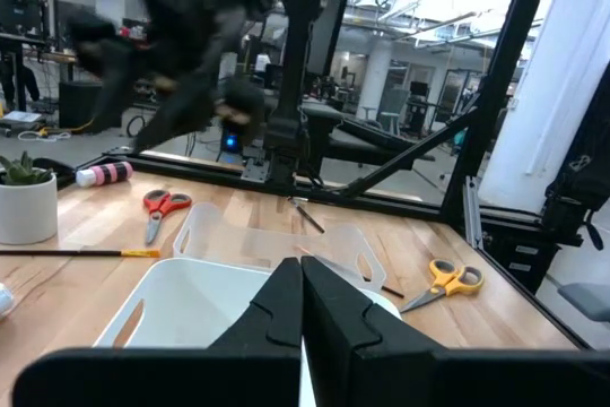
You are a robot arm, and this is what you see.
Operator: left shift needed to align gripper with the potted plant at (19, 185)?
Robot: Yes
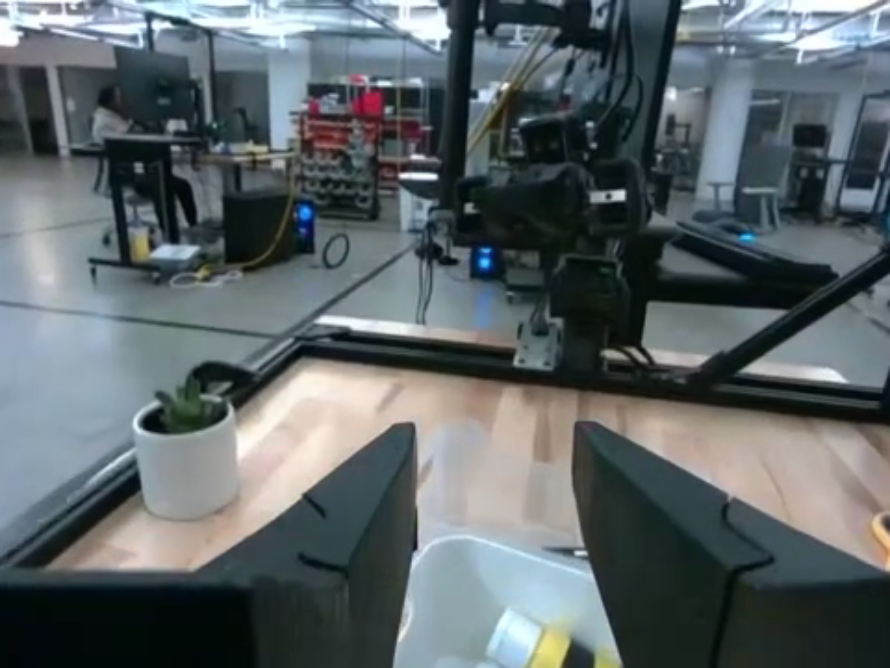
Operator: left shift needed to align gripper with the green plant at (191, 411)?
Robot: Yes
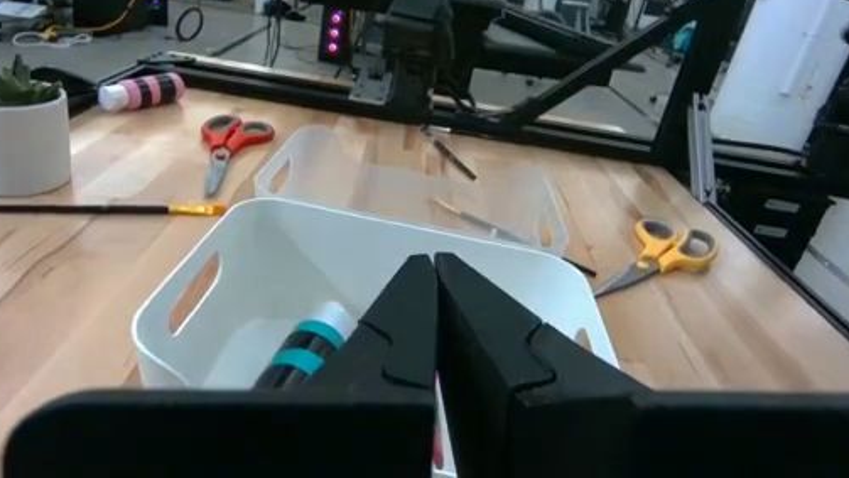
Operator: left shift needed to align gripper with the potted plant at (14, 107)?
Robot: Yes
